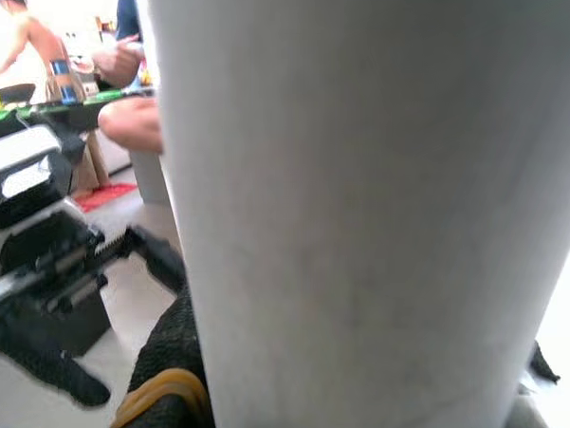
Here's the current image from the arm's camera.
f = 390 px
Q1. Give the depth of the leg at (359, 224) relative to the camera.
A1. 4.9 centimeters

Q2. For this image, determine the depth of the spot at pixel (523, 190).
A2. 4.7 centimeters

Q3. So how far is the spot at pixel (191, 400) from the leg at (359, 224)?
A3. 4.3 centimeters

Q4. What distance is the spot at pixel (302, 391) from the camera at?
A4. 6.1 centimeters

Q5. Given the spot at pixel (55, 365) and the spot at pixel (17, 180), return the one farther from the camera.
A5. the spot at pixel (55, 365)

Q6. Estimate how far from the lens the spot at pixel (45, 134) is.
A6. 18.3 centimeters

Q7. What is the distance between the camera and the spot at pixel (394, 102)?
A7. 4.4 centimeters

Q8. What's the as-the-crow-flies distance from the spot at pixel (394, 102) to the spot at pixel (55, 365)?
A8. 22.5 centimeters

